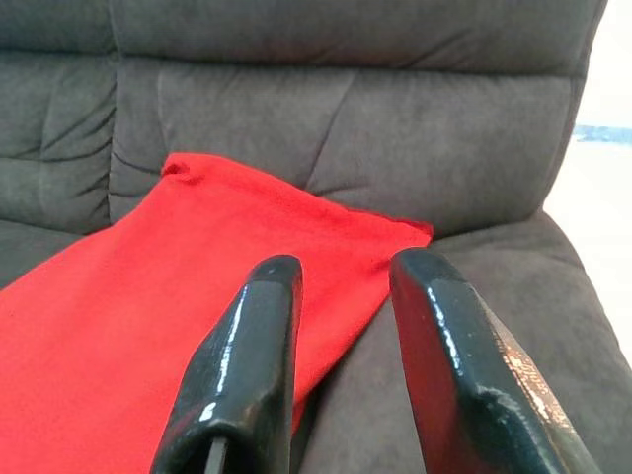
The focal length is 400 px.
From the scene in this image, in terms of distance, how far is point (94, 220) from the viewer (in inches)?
28.52

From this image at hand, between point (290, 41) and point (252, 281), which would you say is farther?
point (290, 41)

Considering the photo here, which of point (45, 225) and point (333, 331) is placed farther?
point (45, 225)

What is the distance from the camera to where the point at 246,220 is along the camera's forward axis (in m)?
0.502

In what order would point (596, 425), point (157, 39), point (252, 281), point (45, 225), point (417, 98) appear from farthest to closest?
point (45, 225)
point (157, 39)
point (417, 98)
point (596, 425)
point (252, 281)

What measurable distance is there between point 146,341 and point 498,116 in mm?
455

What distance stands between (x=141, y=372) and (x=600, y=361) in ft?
1.223

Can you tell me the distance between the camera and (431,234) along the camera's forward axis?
510 mm

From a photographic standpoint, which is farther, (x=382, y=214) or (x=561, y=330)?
(x=382, y=214)

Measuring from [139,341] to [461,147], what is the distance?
41.1cm

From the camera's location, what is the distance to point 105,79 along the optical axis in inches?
26.60

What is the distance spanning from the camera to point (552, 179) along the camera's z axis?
51.8 centimetres

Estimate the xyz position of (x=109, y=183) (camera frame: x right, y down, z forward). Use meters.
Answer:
(-0.367, -0.087, 0.705)

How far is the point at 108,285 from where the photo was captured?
386 mm

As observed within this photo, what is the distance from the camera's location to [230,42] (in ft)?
1.849

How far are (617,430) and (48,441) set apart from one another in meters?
0.384

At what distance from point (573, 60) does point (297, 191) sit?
37.0 centimetres

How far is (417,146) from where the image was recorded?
501mm

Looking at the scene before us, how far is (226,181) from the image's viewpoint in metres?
0.558

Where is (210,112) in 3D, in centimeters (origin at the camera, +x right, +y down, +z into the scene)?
(-15.7, -17.8, 59.2)

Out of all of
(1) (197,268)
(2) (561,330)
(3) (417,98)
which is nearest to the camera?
(2) (561,330)

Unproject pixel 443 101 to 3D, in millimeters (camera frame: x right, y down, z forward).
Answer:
(158, -163, 495)
